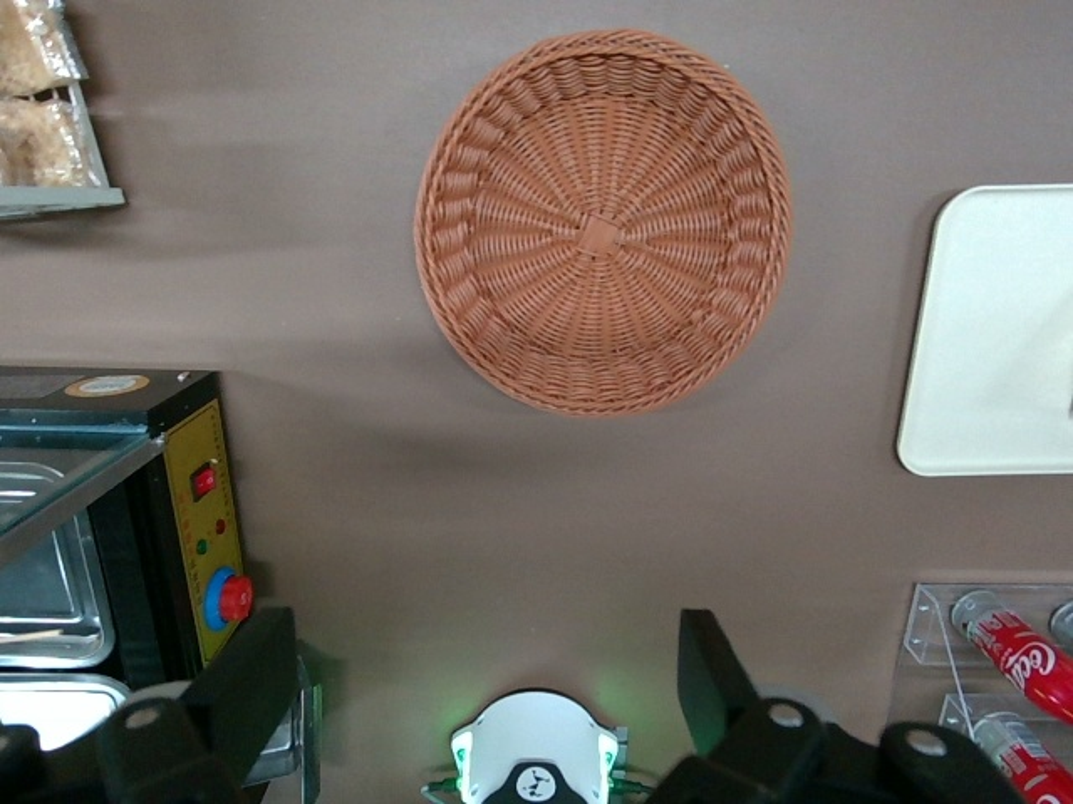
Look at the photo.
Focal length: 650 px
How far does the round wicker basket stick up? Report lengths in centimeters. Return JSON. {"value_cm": 6.0}
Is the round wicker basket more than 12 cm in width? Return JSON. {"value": true}
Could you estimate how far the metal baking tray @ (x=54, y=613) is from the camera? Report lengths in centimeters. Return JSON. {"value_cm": 59.0}
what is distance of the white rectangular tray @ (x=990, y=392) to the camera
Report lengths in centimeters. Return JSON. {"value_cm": 60.1}
